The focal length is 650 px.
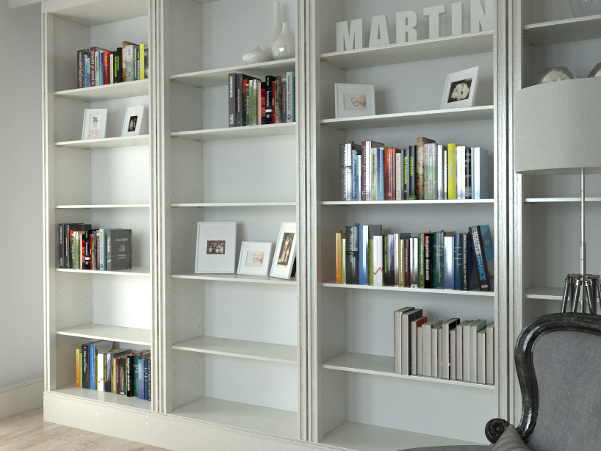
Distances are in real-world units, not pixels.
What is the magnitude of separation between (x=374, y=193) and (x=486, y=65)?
830 mm

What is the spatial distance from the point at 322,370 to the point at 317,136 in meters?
1.18

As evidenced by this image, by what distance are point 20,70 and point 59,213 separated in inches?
41.9

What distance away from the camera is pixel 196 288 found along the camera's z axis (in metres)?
3.98

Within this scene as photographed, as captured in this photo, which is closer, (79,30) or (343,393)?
(343,393)

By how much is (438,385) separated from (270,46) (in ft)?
6.60

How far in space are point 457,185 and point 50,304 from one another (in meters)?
2.71

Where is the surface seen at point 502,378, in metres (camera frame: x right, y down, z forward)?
(0.86, 0.65, 2.80)

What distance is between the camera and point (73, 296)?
438 centimetres

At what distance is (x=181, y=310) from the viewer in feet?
12.6

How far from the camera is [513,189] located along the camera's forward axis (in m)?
2.75

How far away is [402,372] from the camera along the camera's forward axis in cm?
306

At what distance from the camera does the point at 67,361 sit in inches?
171

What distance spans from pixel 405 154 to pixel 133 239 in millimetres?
2075

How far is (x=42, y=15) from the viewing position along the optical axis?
4.16 metres

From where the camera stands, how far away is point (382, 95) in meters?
3.43

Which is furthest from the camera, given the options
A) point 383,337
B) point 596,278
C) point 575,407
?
point 383,337

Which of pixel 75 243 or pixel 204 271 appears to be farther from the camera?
pixel 75 243

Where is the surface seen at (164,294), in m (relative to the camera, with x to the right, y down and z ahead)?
(-0.77, 0.39, 3.70)

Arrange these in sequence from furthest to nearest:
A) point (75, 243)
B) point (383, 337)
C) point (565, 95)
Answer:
point (75, 243), point (383, 337), point (565, 95)

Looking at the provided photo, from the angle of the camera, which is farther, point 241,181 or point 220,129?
point 241,181

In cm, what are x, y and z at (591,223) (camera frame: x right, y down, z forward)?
(131, -1, 295)

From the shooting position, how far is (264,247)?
3681mm
